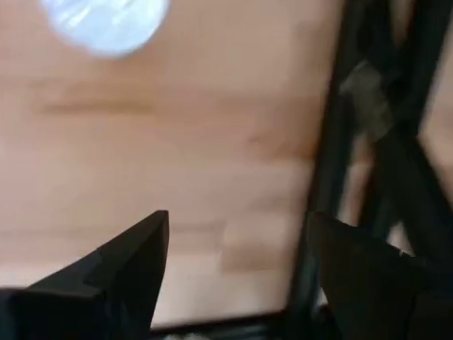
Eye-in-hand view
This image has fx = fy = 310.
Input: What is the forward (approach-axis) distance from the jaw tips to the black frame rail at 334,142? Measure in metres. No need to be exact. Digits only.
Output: 0.11
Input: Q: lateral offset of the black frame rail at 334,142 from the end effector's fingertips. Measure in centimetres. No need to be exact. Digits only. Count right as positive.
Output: +7
